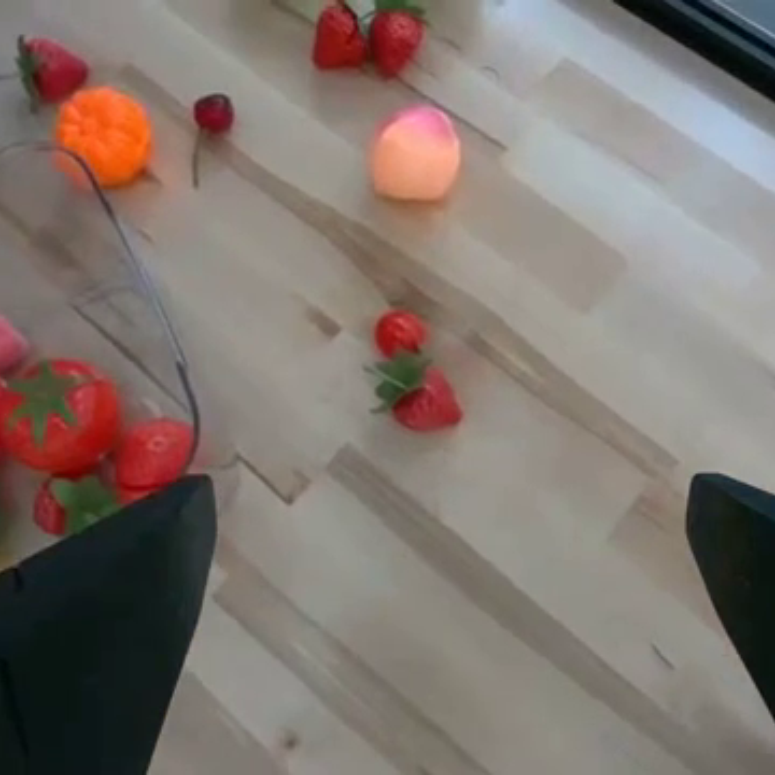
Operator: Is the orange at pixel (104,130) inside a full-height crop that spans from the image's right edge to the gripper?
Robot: No
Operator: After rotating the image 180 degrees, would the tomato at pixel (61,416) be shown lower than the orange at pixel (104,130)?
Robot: No
